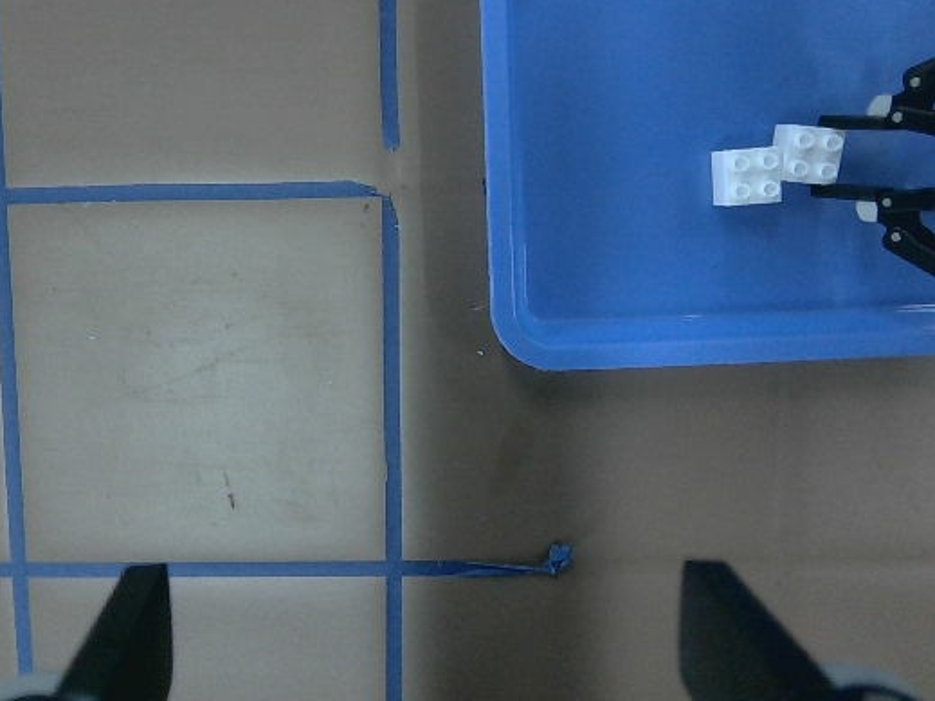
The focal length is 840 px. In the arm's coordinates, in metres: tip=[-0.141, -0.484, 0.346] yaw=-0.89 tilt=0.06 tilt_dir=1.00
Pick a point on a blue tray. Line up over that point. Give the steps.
Blue tray: pixel (667, 24)
Where the gripper would land: (401, 332)
Gap right in the image: about 0.160 m
Gap up in the image: about 0.180 m
Image right, in the arm's axes = (cos(yaw), sin(yaw)) = (cos(-0.89), sin(-0.89)) = (0.629, -0.777)
Image up, in the arm's axes = (-sin(yaw), cos(yaw)) = (0.777, 0.629)
Move = gap right * image right + gap up * image up = 0.160 * (0.629, -0.777) + 0.180 * (0.777, 0.629) = (0.241, -0.011) m
New position = tip + move = (-0.141, -0.484) + (0.241, -0.011) = (0.100, -0.495) m
Length of the move = sqrt(0.241^2 + (-0.011)^2) = 0.241 m
Lined up before the move (within 0.02 m)? 0.241 >= 0.02, so no
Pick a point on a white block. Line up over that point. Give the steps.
White block: pixel (746, 173)
Where the gripper would land: (401, 332)
Gap right in the image: about 0.199 m
Gap up in the image: about 0.091 m
Image right, in the arm's axes = (cos(yaw), sin(yaw)) = (cos(-0.89), sin(-0.89)) = (0.629, -0.777)
Image up, in the arm's axes = (-sin(yaw), cos(yaw)) = (0.777, 0.629)
Move = gap right * image right + gap up * image up = 0.199 * (0.629, -0.777) + 0.091 * (0.777, 0.629) = (0.196, -0.097) m
New position = tip + move = (-0.141, -0.484) + (0.196, -0.097) = (0.055, -0.581) m
Length of the move = sqrt(0.196^2 + (-0.097)^2) = 0.219 m
Lined up before the move (within 0.02 m)? 0.219 >= 0.02, so no
